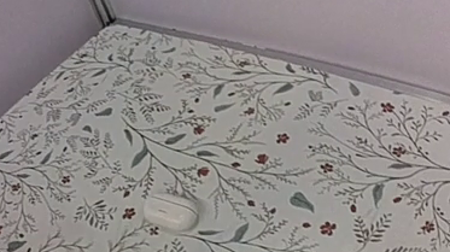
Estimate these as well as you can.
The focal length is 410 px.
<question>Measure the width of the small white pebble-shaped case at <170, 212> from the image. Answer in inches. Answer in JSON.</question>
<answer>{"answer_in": 1.5}</answer>
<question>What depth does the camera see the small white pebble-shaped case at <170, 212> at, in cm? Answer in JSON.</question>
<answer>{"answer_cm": 44.3}</answer>
